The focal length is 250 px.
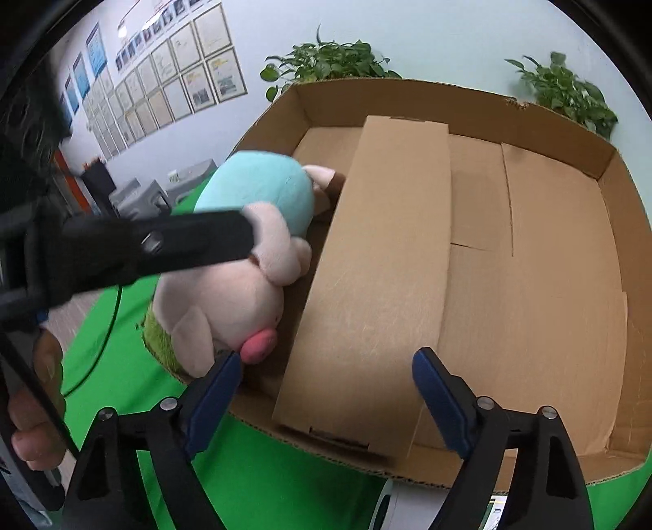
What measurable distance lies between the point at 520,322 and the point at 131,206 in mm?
2213

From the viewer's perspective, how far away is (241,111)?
115.9 centimetres

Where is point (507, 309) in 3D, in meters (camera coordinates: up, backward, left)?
(-0.022, -0.157, -0.140)

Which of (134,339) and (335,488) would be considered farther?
(134,339)

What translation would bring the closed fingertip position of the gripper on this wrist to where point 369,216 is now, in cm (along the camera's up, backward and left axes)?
(7.6, -1.8, -2.5)

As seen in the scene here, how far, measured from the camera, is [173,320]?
111 mm

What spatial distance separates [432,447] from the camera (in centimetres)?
13.1

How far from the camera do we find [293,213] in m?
0.173

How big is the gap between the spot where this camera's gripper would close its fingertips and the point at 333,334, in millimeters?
9

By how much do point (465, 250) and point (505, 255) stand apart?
3.9 centimetres

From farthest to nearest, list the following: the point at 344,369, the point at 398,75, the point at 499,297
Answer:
the point at 398,75 > the point at 499,297 > the point at 344,369

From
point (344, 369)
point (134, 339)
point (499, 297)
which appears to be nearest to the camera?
point (344, 369)

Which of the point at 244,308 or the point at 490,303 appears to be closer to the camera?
the point at 244,308

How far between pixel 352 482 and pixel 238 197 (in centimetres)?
21.1

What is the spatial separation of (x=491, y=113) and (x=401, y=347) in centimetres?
25.4

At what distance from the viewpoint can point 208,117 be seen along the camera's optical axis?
1.248 metres

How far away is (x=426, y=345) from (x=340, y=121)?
276mm

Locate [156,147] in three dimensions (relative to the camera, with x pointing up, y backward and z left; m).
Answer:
(1.211, -1.618, 1.545)

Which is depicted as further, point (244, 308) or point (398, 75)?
point (398, 75)

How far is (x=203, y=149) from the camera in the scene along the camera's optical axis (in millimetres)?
1480

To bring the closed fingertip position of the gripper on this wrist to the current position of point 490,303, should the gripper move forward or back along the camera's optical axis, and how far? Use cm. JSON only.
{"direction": "forward", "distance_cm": 3.4}

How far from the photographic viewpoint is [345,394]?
4.64 inches

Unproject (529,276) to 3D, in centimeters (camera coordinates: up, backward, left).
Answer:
(0.5, -15.9, -16.9)

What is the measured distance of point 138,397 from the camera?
7.27 inches

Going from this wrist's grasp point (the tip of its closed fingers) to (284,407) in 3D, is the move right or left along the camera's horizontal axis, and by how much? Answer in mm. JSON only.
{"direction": "left", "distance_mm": 25}

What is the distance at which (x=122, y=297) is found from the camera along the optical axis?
0.292 meters

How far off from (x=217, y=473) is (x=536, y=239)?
1.104 feet
